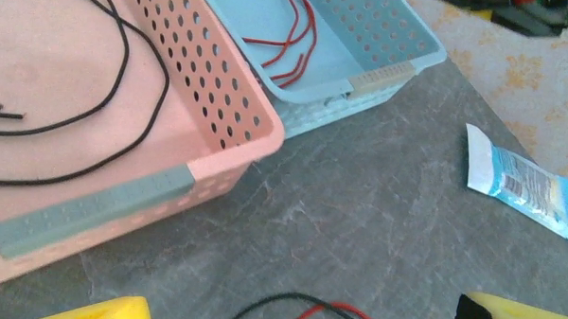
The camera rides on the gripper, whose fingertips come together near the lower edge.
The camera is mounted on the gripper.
* **distance from fingertips to the blue-and-white packet @ 523,185 (centimeters):** 40
